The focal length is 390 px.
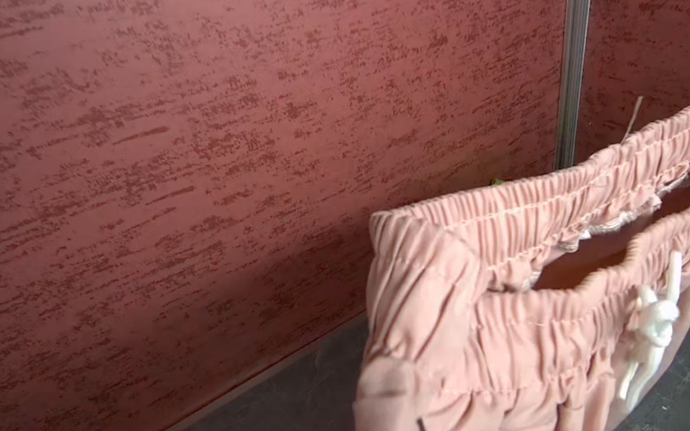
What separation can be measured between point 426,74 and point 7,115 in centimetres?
57.6

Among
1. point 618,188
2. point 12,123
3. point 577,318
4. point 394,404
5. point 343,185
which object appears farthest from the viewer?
point 343,185

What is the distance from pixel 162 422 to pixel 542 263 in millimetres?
798

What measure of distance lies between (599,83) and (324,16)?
0.635 meters

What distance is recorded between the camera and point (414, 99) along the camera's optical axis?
69.3 cm

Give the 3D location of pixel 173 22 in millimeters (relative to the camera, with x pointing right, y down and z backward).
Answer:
(-208, -224, -504)

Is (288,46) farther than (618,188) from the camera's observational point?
Yes

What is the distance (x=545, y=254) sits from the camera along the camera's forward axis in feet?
0.491

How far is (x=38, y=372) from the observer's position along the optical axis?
2.059ft

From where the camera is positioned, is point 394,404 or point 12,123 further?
point 12,123

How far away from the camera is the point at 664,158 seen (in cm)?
17.0

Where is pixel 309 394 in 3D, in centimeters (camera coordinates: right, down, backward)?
(-5.9, 29.8, -72.7)

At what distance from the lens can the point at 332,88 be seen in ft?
2.031

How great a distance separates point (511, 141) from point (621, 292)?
0.778 meters

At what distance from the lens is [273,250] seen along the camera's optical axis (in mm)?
701

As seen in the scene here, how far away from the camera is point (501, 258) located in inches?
5.64

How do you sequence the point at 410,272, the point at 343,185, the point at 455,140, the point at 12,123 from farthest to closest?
the point at 455,140 → the point at 343,185 → the point at 12,123 → the point at 410,272

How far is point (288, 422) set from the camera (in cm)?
69.8

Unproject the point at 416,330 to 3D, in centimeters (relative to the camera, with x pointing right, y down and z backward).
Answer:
(1.9, 2.8, -10.2)

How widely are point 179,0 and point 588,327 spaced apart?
54.3cm

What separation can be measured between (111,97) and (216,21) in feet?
0.513

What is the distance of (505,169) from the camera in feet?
2.882

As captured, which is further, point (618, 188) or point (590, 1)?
point (590, 1)
